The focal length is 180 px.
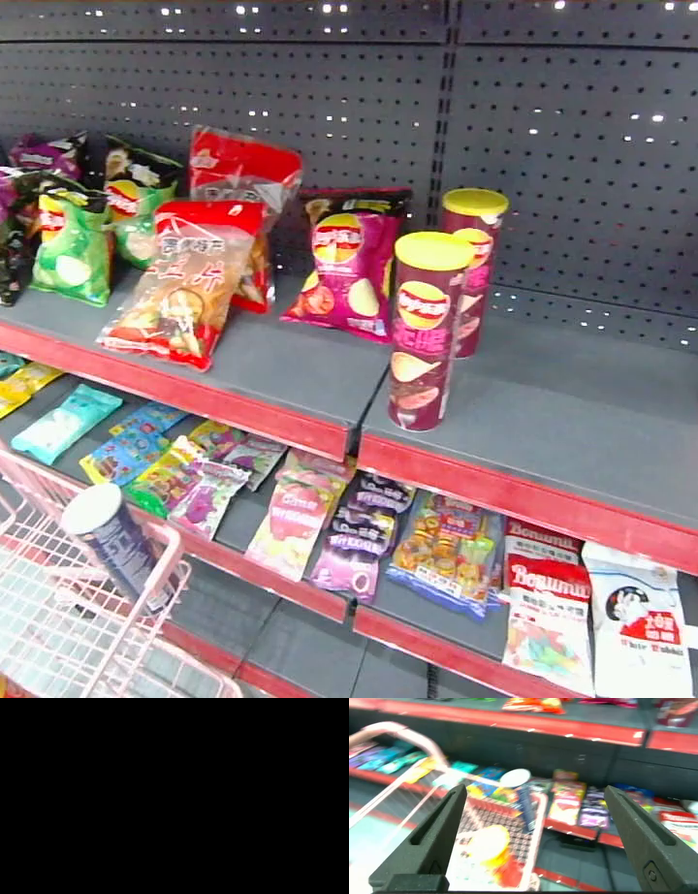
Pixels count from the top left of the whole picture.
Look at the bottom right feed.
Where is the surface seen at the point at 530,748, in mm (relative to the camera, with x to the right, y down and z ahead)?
(31, -264, 895)

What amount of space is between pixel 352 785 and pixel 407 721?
117.4cm

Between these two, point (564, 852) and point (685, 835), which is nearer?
point (685, 835)

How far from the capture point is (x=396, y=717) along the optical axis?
40.72 inches

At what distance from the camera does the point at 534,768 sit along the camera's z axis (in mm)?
967

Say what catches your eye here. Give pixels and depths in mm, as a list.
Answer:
- yellow-lidded can [490,850]: 321 mm
- blue can [523,801]: 485 mm
- cart [403,733]: 578 mm

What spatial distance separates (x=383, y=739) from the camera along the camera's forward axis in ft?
3.961

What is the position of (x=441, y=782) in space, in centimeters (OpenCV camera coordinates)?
(-41.3, -8.5, 88.9)

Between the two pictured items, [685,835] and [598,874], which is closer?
[685,835]

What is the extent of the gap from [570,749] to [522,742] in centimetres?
23.8

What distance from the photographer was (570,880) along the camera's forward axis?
0.974 metres

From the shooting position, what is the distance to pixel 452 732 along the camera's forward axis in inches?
38.67

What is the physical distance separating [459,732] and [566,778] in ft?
2.075

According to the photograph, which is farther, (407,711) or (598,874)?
(598,874)

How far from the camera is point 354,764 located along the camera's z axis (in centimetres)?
106.9

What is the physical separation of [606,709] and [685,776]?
0.538 meters

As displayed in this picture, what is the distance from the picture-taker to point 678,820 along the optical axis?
0.696 m

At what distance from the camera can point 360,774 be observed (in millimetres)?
1060
